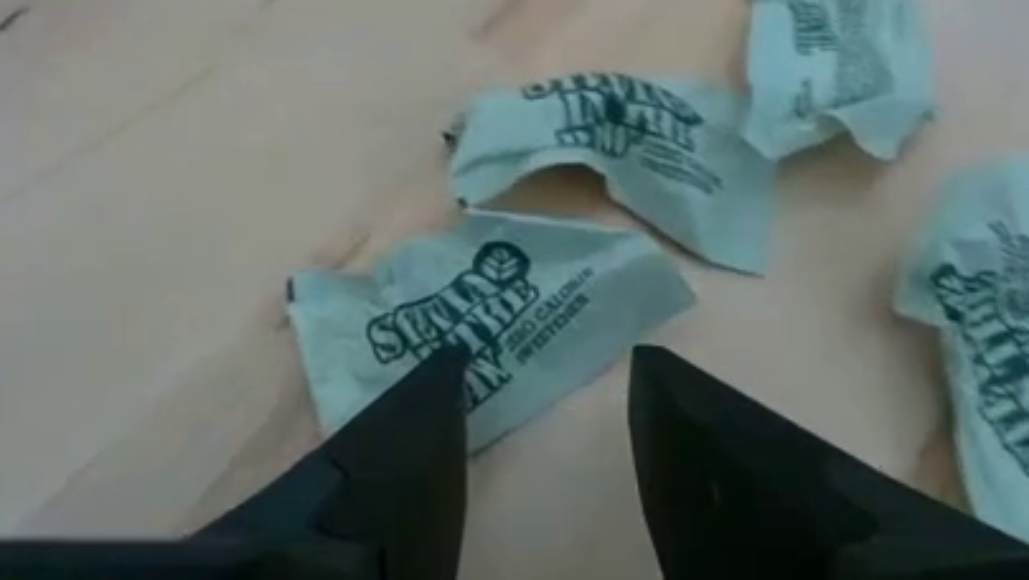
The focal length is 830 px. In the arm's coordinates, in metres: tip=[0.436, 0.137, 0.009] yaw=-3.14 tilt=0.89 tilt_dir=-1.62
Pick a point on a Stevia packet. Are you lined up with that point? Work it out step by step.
Stevia packet: at (486, 326)
Spot straight below the gripper: (548, 402)
Offset right in the picture: about -0.009 m
Offset up in the picture: about 0.011 m
Picture right, in the arm's axes = (cos(yaw), sin(yaw)) = (cos(-3.14), sin(-3.14)) = (-1.000, -0.002)
Picture up, in the arm's axes = (-sin(yaw), cos(yaw)) = (0.002, -1.000)
Move = offset right * picture right + offset up * picture up = -0.009 * (-1.000, -0.002) + 0.011 * (0.002, -1.000) = (0.009, -0.011) m
Goal = tip + move = (0.436, 0.137) + (0.009, -0.011) = (0.445, 0.126) m
Length of the move = sqrt(0.009^2 + (-0.011)^2) = 0.014 m
Lined up (within 0.02 m)? 0.014 < 0.02, so yes
